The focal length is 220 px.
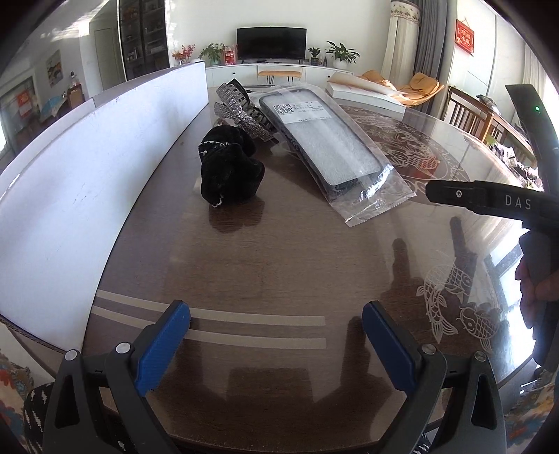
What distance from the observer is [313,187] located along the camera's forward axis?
0.187 m

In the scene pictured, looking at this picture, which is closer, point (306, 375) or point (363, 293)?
point (306, 375)

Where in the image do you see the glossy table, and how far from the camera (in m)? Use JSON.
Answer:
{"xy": [280, 265], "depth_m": 0.137}

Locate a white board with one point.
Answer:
[87,168]

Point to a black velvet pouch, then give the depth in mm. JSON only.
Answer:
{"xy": [231, 171], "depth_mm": 150}

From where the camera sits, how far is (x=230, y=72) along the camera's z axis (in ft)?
6.773

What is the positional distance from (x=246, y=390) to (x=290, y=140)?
211 millimetres

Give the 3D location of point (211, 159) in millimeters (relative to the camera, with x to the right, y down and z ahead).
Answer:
(-46, -62, 147)

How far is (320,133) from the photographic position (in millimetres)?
201

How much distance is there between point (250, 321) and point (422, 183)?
0.243 m

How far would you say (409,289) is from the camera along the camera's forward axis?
0.409 feet

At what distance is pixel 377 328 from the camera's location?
9.0cm

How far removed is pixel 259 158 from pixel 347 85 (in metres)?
0.476

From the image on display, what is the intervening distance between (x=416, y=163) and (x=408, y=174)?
4.9 centimetres

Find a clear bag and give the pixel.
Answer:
[328, 147]

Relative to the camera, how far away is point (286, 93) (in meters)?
0.218

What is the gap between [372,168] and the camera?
18.9 centimetres

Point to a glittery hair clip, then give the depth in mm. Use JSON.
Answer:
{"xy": [241, 112], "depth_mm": 208}

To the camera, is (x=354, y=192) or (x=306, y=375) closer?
(x=306, y=375)

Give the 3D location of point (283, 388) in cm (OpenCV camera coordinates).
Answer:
(0.5, 7.4, 9.0)

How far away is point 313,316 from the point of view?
11.6 cm

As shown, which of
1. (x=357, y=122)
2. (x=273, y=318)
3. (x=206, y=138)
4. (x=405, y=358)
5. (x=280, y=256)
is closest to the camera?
(x=405, y=358)
